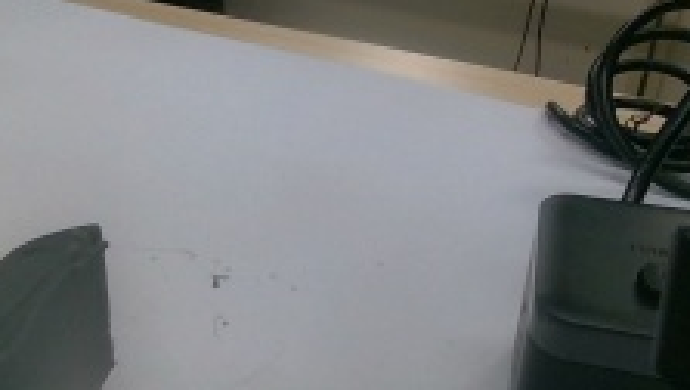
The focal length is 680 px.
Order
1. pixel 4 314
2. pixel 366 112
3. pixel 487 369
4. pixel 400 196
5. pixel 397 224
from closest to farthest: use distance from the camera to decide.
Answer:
pixel 4 314 → pixel 487 369 → pixel 397 224 → pixel 400 196 → pixel 366 112

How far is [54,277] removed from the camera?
8.1cm

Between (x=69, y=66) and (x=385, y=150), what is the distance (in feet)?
0.791

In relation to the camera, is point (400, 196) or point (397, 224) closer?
point (397, 224)

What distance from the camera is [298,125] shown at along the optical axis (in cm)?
37.4

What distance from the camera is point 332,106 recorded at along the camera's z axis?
0.396 meters

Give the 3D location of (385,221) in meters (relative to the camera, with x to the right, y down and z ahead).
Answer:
(0.017, 0.011, 0.290)

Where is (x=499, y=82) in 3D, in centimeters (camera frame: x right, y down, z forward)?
(10.8, -7.9, 47.6)

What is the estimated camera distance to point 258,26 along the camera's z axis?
0.583 metres

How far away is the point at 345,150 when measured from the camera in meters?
0.347

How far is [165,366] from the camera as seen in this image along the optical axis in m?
0.215

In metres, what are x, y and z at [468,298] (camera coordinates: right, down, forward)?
(0.045, 0.038, 0.246)

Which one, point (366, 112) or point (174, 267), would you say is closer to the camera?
point (174, 267)

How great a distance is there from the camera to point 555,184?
320 millimetres

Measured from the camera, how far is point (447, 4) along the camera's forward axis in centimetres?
150.5

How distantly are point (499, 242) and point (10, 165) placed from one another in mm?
240

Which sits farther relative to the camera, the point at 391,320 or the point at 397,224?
the point at 397,224

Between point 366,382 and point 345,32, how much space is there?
150.8 centimetres

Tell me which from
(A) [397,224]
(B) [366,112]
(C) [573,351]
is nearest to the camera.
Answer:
(C) [573,351]

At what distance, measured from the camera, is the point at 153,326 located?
0.231m

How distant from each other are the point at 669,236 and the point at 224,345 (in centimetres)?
14.0

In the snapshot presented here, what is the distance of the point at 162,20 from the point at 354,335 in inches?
18.03
